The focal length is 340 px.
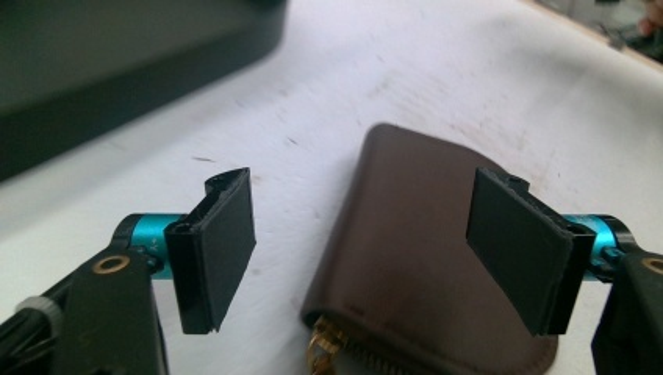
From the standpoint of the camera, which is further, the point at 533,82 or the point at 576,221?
the point at 533,82

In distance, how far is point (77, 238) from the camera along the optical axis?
121 millimetres

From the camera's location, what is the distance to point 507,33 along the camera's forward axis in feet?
1.277

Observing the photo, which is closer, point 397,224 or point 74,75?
point 397,224

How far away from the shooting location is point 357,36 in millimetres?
281

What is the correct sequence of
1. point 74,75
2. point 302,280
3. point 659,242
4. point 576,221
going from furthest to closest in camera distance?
1. point 659,242
2. point 74,75
3. point 302,280
4. point 576,221

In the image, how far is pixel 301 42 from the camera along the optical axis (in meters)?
0.250

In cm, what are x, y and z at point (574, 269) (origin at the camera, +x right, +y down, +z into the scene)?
(5.0, 1.7, 6.8)

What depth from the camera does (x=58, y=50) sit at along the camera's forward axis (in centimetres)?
17.8

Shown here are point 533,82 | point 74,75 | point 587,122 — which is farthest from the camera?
point 533,82

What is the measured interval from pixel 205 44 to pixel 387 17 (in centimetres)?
21.7

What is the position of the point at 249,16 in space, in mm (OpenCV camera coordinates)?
(-59, -125, 247)

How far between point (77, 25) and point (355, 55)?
0.587ft

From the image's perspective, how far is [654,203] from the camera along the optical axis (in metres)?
0.230

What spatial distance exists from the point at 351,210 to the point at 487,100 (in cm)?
18.5

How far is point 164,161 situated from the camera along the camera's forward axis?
0.151m

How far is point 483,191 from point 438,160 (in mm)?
83

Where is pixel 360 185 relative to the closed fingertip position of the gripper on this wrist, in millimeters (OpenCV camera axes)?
(3, -7, 42)

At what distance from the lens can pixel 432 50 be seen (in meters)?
0.304

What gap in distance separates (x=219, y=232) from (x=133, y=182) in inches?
3.38

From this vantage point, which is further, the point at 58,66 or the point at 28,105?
the point at 58,66

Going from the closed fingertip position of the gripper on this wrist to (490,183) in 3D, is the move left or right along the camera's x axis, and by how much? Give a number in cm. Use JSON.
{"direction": "right", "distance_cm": 3.4}

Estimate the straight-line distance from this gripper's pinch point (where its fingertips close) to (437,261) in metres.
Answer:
0.037

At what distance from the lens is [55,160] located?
13.9 cm

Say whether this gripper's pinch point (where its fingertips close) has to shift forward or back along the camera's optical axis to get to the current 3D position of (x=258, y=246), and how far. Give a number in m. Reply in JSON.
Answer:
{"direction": "forward", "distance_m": 0.024}

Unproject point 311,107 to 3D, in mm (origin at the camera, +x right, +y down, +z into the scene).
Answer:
(-11, -48, 203)

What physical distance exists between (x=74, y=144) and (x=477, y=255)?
0.162 metres
